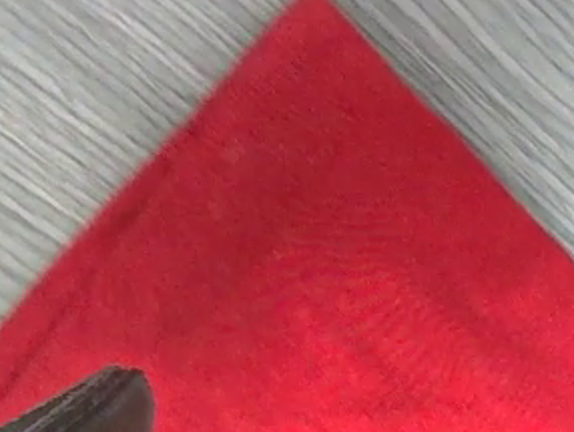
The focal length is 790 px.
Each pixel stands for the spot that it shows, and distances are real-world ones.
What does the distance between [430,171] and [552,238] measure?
0.107 feet

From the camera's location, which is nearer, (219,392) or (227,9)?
(227,9)

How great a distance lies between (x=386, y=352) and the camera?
17.4cm

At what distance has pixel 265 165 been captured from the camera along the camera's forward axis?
159 mm

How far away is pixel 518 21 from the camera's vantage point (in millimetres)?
155

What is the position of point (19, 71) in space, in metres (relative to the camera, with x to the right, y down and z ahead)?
(-0.047, -0.025, 0.151)

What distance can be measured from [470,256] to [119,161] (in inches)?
2.94

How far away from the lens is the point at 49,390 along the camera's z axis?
0.170 m

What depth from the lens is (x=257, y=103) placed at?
156 millimetres

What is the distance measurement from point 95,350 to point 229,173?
0.154ft

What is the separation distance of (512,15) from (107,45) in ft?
0.252

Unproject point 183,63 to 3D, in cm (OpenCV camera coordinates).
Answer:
(-1.9, -2.8, 15.3)

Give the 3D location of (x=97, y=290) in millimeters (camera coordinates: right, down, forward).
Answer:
(-38, 15, 165)

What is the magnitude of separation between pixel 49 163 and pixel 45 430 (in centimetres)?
6.1

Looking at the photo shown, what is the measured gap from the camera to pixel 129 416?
13.8 cm

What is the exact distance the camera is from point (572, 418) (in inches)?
7.19

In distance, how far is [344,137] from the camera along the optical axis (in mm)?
159

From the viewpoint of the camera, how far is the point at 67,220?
16.0 centimetres

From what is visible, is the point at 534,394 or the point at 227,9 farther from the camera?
the point at 534,394

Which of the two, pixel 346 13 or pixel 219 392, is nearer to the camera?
pixel 346 13
